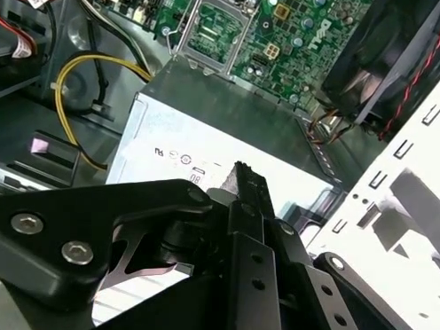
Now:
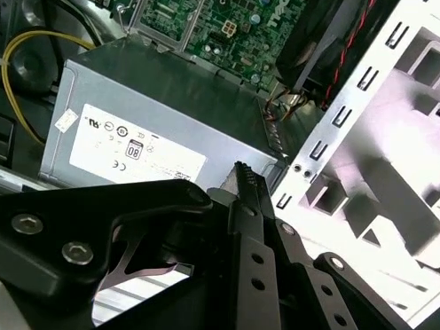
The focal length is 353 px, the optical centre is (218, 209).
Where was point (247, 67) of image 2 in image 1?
[287, 88]
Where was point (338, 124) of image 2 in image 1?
[399, 156]
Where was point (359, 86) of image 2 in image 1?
[423, 121]
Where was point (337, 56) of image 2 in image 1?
[399, 91]
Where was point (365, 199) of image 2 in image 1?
[394, 213]
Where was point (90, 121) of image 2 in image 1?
[156, 149]
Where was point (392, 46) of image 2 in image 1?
out of view
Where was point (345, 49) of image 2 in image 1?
[410, 86]
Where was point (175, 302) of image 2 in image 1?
on the gripper
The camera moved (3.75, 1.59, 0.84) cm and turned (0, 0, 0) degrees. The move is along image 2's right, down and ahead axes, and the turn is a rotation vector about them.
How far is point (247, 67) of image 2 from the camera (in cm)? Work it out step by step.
In image 1: (287, 88)
Lens distortion: small
With the camera's turn undone = (287, 88) rotated by (0, 0, 0) degrees = (287, 88)
Parallax in x = 287 - 247 = 40 px
Pixels from centre = 287 - 218 = 69 px
Depth = (focal length * move right - pixels from centre * move ahead) / parallax = (353 * 3.75 - 69 * 0.84) / 40 = (1323.75 - 57.96) / 40 = 1265.79 / 40 = 31.6 cm
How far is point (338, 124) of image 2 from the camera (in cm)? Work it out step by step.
In image 1: (399, 156)
Lens distortion: small
With the camera's turn undone = (399, 156) rotated by (0, 0, 0) degrees = (399, 156)
Parallax in x = 399 - 338 = 61 px
Pixels from centre = 399 - 218 = 181 px
Depth = (focal length * move right - pixels from centre * move ahead) / parallax = (353 * 3.75 - 181 * 0.84) / 61 = (1323.75 - 152.04) / 61 = 1171.71 / 61 = 19.2 cm
